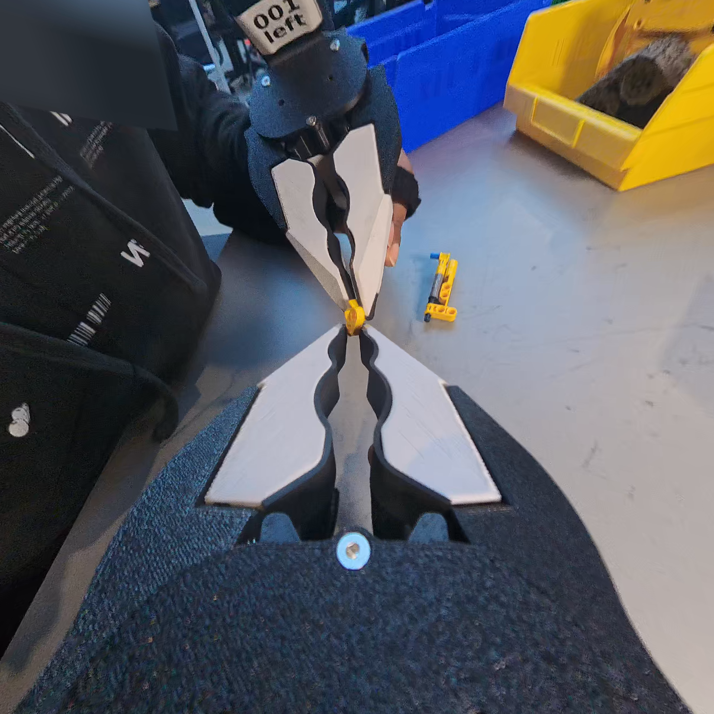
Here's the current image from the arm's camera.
Figure out the depth difference between the surface at 497,97 and the closer surface at 515,240
It's 171 mm deeper.
What's the length of the vector from the surface at 90,494 to the surface at 515,240?
Best guess: 386 mm.
Which sits closer to the camera, the surface at 317,292 or the surface at 361,234, in this frame?
Closer: the surface at 361,234
Next, the distance between the surface at 283,420 and the surface at 497,97.
Straight line: 587 mm.
